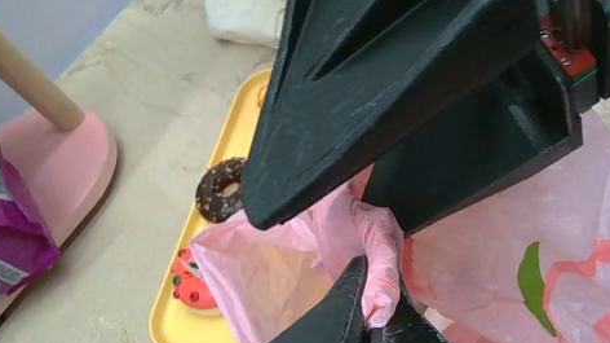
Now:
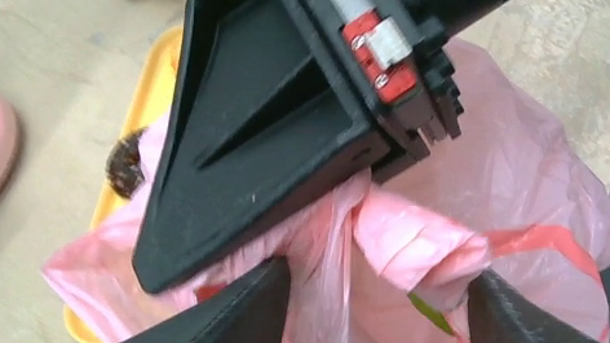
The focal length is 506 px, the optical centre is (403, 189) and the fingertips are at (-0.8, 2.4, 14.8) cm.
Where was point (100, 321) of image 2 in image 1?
[226, 301]
